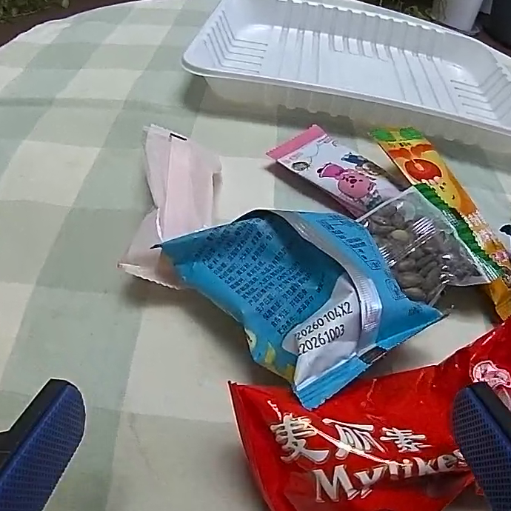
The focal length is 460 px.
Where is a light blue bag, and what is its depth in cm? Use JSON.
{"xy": [281, 286], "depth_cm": 18.1}
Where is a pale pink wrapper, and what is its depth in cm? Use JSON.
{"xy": [177, 198], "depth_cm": 22.7}
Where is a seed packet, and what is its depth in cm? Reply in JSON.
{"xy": [423, 248], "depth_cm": 22.3}
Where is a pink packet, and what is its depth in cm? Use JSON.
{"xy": [335, 167], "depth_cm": 27.3}
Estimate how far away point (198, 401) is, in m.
0.178
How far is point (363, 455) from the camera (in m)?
0.130
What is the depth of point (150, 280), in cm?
20.1
